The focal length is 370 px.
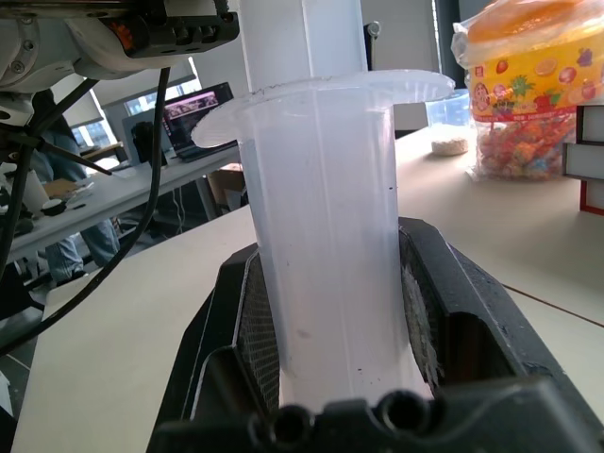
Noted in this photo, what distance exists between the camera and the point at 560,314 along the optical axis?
0.825 ft

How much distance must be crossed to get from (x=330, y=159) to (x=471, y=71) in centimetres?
45.5

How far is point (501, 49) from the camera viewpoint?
0.398 meters

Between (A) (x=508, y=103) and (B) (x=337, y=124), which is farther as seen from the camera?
(A) (x=508, y=103)

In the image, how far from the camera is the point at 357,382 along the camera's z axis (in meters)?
0.086

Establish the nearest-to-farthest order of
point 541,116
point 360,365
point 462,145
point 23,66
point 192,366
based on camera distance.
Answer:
point 192,366, point 360,365, point 23,66, point 541,116, point 462,145

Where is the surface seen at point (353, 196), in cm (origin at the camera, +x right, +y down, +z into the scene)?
(1.2, -0.6, 7.6)

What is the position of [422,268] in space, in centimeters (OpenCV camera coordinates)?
(2.4, 0.8, 7.0)

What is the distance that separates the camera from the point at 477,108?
17.97 inches

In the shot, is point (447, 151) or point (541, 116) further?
point (447, 151)

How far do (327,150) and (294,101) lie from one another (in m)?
0.011

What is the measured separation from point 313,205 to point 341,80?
25 mm

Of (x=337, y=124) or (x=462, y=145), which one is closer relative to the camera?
(x=337, y=124)

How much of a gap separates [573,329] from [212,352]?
26.5 centimetres

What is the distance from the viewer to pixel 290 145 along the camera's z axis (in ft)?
0.243

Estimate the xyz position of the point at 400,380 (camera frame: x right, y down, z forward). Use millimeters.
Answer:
(24, 36, 87)

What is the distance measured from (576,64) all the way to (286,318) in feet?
1.462

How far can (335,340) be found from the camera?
0.275ft

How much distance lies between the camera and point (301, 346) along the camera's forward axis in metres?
0.086

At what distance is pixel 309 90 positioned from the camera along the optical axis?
7.0 cm

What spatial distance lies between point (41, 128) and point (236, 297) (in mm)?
218

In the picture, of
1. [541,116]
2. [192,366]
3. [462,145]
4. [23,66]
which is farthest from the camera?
[462,145]

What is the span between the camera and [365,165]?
2.98 inches
